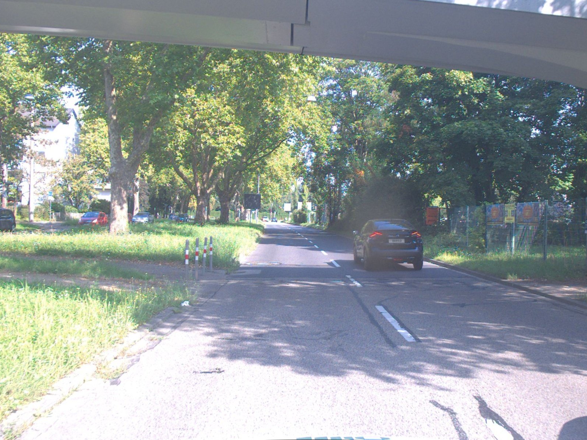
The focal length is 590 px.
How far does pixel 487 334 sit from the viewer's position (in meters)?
7.84

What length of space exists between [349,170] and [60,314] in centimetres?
3930

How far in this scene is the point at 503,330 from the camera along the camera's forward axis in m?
8.06

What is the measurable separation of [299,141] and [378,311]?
158 ft

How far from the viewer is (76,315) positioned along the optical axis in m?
7.38

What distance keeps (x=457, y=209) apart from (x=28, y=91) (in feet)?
92.8

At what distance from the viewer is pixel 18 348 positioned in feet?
18.9

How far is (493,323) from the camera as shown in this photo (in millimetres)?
8625

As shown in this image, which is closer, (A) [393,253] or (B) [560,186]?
(A) [393,253]

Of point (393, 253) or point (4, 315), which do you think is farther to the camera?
point (393, 253)

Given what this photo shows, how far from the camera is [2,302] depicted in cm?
719

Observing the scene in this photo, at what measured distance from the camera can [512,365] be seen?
6.15 m

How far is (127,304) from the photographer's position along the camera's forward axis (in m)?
8.65

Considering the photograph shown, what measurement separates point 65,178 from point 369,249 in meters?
69.1

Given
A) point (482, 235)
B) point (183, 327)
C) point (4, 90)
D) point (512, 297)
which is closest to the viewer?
point (183, 327)

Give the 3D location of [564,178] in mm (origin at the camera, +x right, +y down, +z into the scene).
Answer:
(13449, -1986, 28934)

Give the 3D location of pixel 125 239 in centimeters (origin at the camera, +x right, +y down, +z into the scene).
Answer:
(-620, 70, 2213)

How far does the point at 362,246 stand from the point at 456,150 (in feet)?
47.1

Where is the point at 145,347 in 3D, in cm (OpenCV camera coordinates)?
(-173, 142, 701)

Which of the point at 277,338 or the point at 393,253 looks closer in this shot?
the point at 277,338

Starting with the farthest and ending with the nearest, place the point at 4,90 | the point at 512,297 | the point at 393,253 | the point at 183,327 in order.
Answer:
the point at 4,90 > the point at 393,253 > the point at 512,297 > the point at 183,327

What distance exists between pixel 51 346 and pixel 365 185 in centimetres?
3579

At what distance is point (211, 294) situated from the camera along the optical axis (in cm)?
1180
